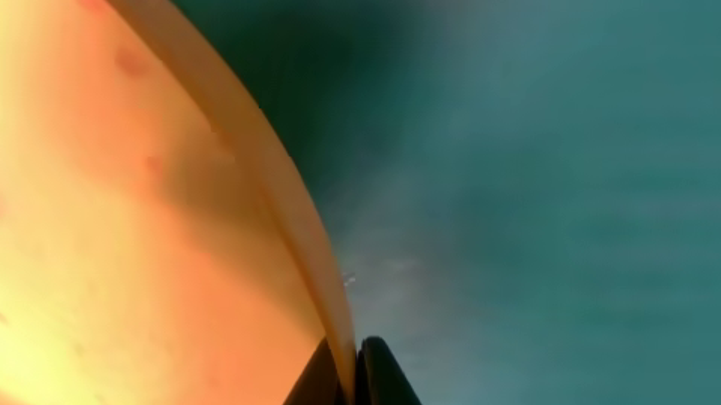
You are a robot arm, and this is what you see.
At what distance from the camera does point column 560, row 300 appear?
Approximately 18.1 centimetres.
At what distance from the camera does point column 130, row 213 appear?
Approximately 11.0 centimetres.
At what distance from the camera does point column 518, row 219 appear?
Approximately 16.7 centimetres.
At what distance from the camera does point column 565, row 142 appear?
Approximately 15.7 centimetres.
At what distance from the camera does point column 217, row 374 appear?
Approximately 12.5 centimetres.
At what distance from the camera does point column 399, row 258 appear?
Approximately 17.3 centimetres.
